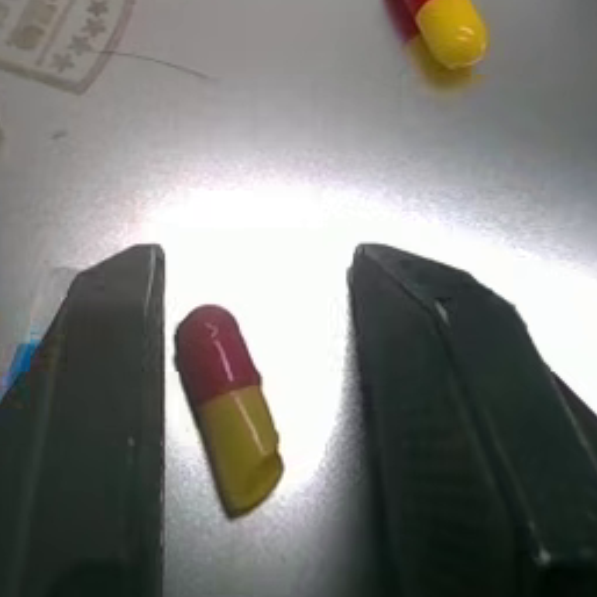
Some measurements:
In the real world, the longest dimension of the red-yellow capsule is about 0.8 in.
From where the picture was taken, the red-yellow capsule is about 3.7 in away.
